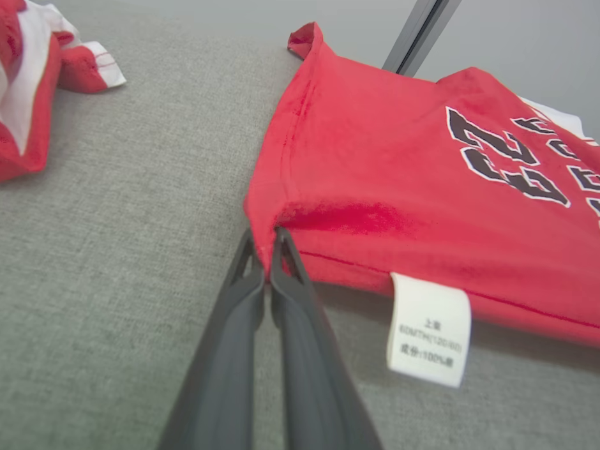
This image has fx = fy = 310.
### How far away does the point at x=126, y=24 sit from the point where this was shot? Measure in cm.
24.3 centimeters

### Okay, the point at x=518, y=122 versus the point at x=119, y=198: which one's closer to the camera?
the point at x=119, y=198

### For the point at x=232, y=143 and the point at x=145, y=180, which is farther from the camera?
the point at x=232, y=143

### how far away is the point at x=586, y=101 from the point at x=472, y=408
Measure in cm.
73.7 centimeters

